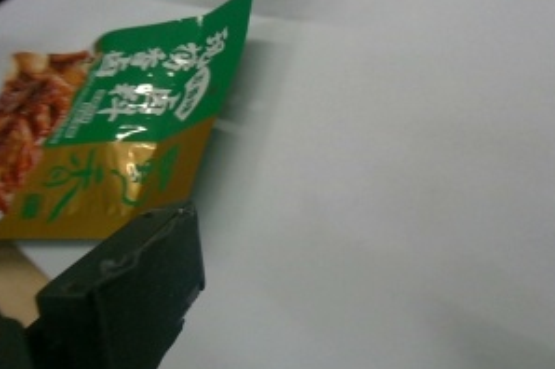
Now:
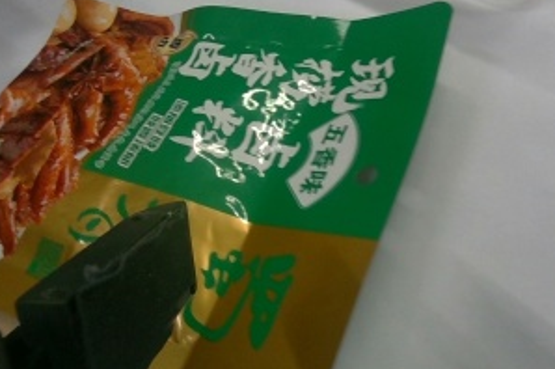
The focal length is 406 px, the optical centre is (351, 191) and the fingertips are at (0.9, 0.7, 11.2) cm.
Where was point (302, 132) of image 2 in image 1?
[180, 85]
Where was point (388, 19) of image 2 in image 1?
[223, 7]
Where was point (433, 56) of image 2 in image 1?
[246, 18]
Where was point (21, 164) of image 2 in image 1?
[0, 160]
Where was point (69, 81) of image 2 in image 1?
[22, 105]
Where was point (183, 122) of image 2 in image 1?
[104, 101]
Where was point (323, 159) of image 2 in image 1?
[192, 94]
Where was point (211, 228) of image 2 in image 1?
[131, 151]
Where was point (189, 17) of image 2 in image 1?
[98, 44]
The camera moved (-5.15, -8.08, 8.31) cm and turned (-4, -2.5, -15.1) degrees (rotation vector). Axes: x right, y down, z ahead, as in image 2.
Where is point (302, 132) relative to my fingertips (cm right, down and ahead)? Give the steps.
In image 1: (180, 85)
Lens distortion: small
With the camera's turn undone = (180, 85) rotated by (4, 2.5, 15.1) degrees = (234, 17)
Shift in y = 17 - 132 = -115 px
Pixels from centre = 17 - 191 = -174 px
Depth = (focal length * move down - pixels from centre * move ahead) / shift = (406 * (-8.08) - (-174) * 8.31) / (-115) = (-3280.48 - (-1445.94)) / (-115) = -1834.54 / (-115) = 16.0 cm
Right of the camera = (x - centre x) * depth / focal length = (302 - 351) * 16.0 / 406 = -1.9 cm
Down from the camera = (y - centre y) * depth / focal length = (132 - 191) * 16.0 / 406 = -2.3 cm
From the fingertips = (right, down, depth) - fingertips = (-1.9, -2.3, 16.0) - (0.9, 0.7, 11.2) = (-2.8, -3.0, 4.8) cm
If I closed now, would that point be between the fingertips? no
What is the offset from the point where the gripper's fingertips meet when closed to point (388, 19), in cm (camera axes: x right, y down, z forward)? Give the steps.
In image 1: (223, 7)
Lens distortion: small
With the camera's turn undone = (223, 7) rotated by (4, 2.5, 15.1) degrees = (295, -52)
Shift in x = 295 - 388 = -93 px
Pixels from centre = 295 - 351 = -56 px
Depth = (focal length * move right - pixels from centre * move ahead) / shift = (406 * (-5.15) - (-56) * 8.31) / (-93) = (-2090.9 - (-465.36)) / (-93) = -1625.54 / (-93) = 17.5 cm
Right of the camera = (x - centre x) * depth / focal length = (388 - 351) * 17.5 / 406 = 1.6 cm
Down from the camera = (y - centre y) * depth / focal length = (19 - 191) * 17.5 / 406 = -7.4 cm
From the fingertips = (right, down, depth) - fingertips = (1.6, -7.4, 17.5) - (0.9, 0.7, 11.2) = (0.7, -8.1, 6.3) cm
If I closed now, would that point be between the fingertips? no
